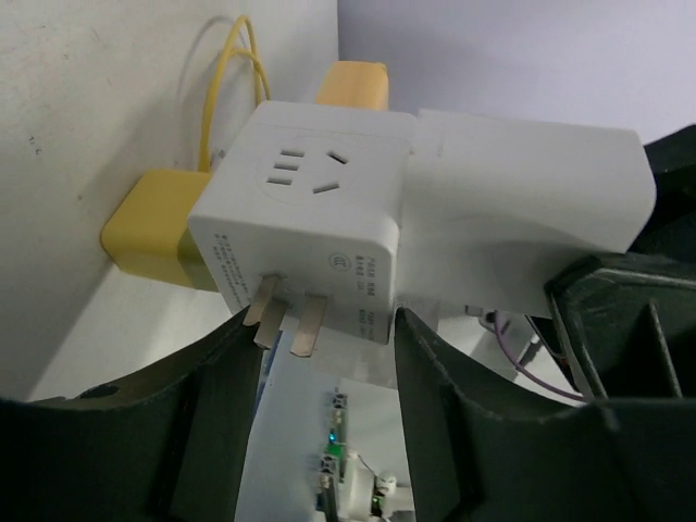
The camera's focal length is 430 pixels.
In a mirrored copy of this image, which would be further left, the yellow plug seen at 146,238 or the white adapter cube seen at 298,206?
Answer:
the white adapter cube
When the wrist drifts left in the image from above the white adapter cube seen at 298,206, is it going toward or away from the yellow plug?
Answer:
toward
